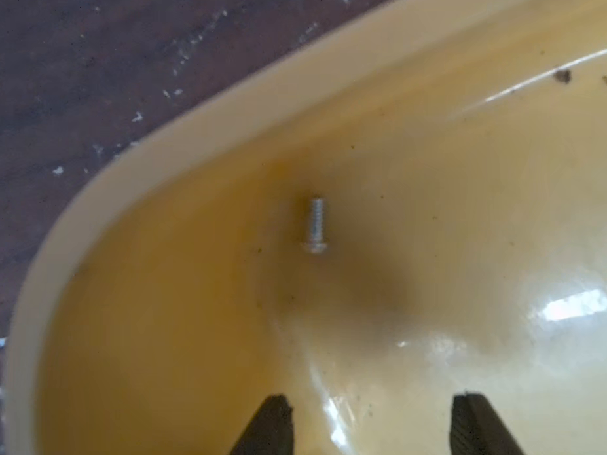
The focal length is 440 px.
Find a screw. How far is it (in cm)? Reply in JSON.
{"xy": [315, 245], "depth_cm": 12.1}
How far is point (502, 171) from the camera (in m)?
0.112
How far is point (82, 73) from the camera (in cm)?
12.1
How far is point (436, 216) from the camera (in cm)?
11.6
